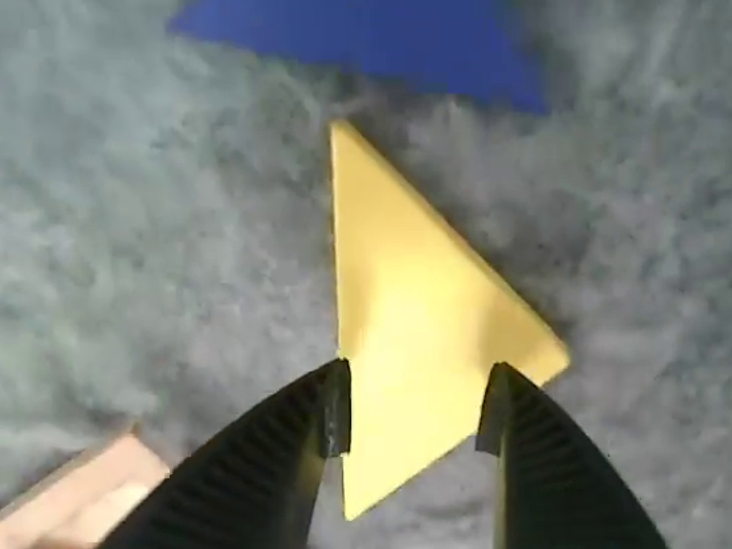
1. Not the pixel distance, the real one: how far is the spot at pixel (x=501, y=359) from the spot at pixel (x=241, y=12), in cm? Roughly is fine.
around 8 cm
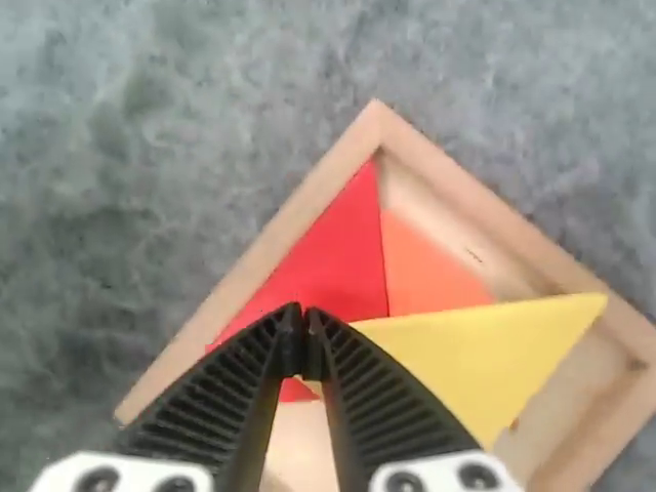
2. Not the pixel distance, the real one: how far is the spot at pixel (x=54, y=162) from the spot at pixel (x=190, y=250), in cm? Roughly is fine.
around 5 cm
